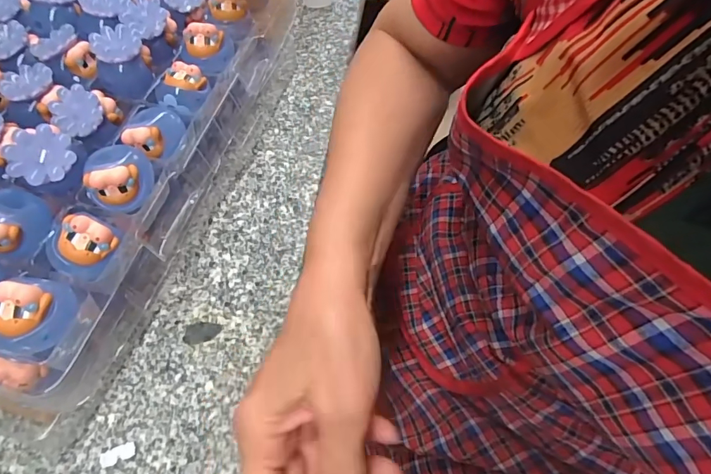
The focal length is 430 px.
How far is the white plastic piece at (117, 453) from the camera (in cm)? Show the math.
Opposite edges: (99, 463), (135, 447)
True span: about 2.4 cm
Span in pixels = sqrt((135 - 99)^2 + (463 - 447)^2) = 39 px
Distance = focal length * true span / span in pixels = 430 * 2.4 / 39 = 26.5 cm
